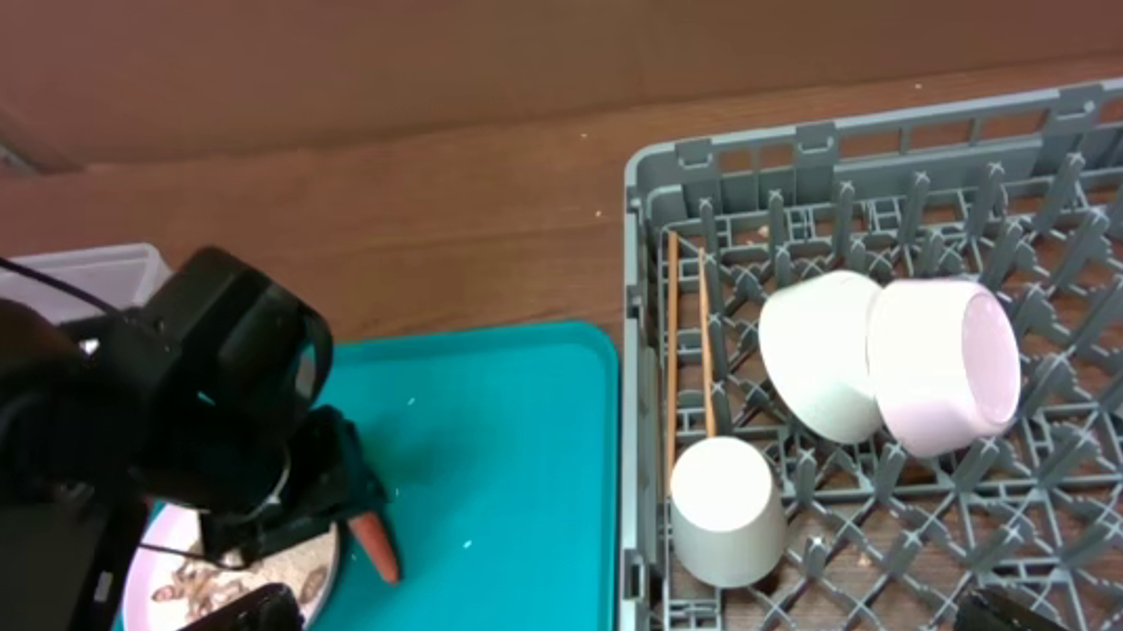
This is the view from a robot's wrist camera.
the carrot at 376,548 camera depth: 50.7 cm
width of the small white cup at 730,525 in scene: 6.4 cm
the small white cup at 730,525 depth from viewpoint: 36.9 cm
